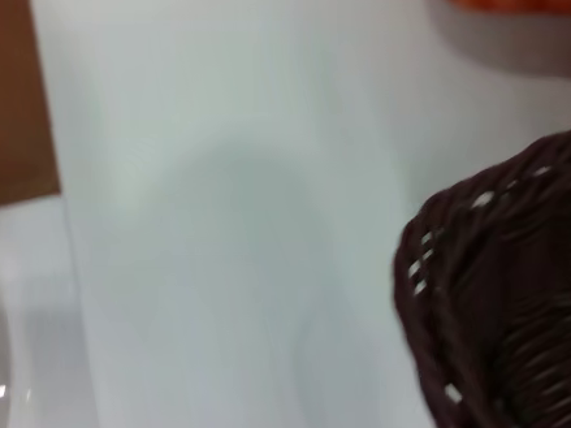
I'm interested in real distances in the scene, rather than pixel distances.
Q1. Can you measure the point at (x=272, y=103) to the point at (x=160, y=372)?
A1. It's about 12.7 centimetres.

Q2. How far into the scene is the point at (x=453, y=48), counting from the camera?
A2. Close to 35.4 centimetres.

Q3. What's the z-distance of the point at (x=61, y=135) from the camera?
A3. 35.3 centimetres from the camera.

